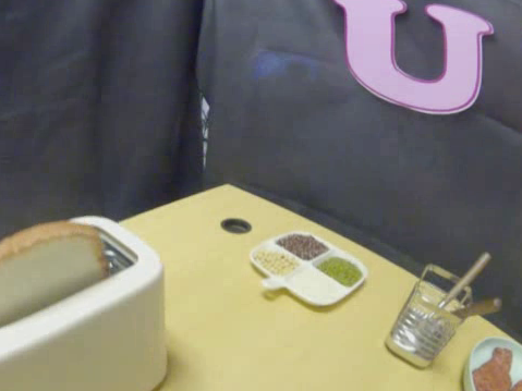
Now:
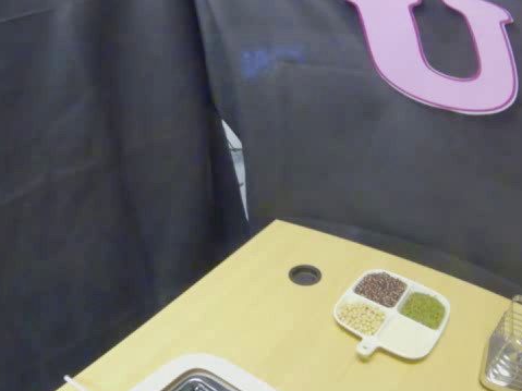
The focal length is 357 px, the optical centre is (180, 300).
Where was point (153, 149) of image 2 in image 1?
[129, 102]
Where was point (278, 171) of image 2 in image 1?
[237, 138]
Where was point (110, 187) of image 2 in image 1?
[83, 127]
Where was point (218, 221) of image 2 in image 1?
[175, 179]
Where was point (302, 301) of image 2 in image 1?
[226, 243]
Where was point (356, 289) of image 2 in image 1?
[278, 241]
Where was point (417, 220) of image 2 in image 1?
[357, 201]
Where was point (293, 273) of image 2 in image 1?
[226, 223]
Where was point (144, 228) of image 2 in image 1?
[104, 169]
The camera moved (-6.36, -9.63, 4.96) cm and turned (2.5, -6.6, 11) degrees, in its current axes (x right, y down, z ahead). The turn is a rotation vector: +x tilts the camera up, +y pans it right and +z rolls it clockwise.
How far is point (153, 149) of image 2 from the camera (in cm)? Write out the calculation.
Match in image 1: (129, 102)
Lens distortion: too large to triangulate
Depth ≈ 59.6 cm
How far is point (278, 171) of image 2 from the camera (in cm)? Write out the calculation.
Match in image 1: (237, 138)
Lens distortion: too large to triangulate
Depth ≈ 64.7 cm
